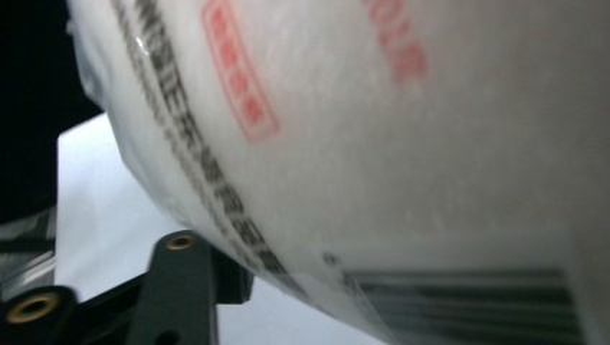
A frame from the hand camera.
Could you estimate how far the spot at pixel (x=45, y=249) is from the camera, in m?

1.14 m

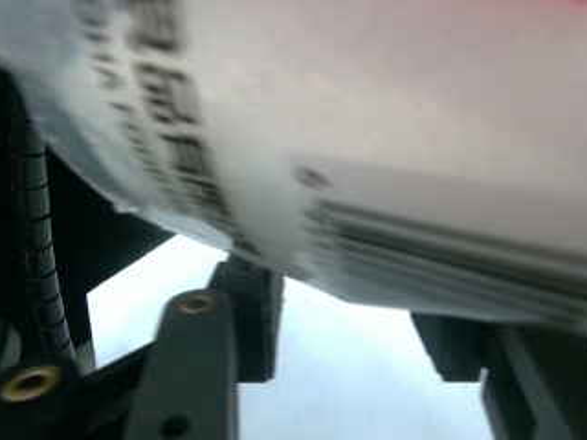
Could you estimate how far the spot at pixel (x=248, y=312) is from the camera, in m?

0.08 m

